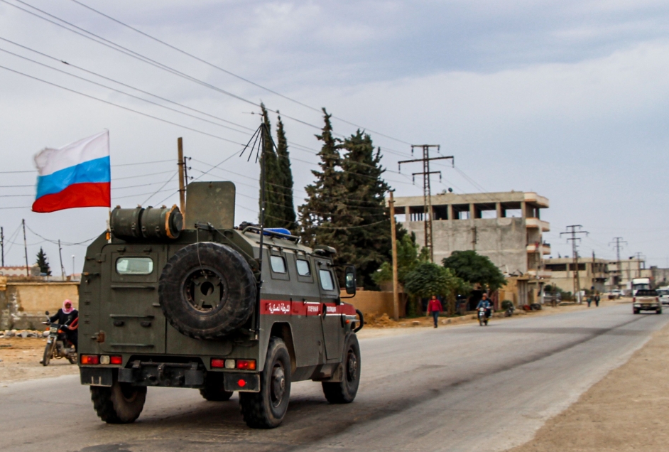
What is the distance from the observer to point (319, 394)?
45.0 feet

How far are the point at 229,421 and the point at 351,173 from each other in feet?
167

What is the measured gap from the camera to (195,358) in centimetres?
926

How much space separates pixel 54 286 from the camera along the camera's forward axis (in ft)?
106

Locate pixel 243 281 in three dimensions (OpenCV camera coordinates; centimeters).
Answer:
(-102, 63, 887)

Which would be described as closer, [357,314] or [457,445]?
[457,445]

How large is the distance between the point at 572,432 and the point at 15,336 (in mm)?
25067

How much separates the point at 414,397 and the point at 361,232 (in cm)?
4565

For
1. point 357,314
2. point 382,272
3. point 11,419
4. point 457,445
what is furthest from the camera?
point 382,272

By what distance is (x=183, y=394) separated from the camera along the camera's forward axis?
13.5m

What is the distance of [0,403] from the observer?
12.5m

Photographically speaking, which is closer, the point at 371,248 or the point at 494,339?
the point at 494,339

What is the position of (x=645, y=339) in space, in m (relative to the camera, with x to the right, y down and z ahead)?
(11.72, 4.27, 29.55)

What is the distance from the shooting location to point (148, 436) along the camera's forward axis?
354 inches

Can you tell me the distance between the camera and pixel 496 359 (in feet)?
68.2

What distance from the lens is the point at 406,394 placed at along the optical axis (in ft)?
43.9

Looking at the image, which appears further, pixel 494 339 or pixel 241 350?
pixel 494 339

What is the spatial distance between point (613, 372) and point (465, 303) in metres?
42.7

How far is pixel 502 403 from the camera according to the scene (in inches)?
490

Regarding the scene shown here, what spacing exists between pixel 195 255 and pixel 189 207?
128cm

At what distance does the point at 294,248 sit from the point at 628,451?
16.3ft

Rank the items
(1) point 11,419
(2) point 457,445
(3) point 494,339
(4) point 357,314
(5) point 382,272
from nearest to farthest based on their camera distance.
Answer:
(2) point 457,445, (1) point 11,419, (4) point 357,314, (3) point 494,339, (5) point 382,272

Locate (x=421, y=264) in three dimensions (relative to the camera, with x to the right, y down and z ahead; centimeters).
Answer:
(576, 252, 5189)
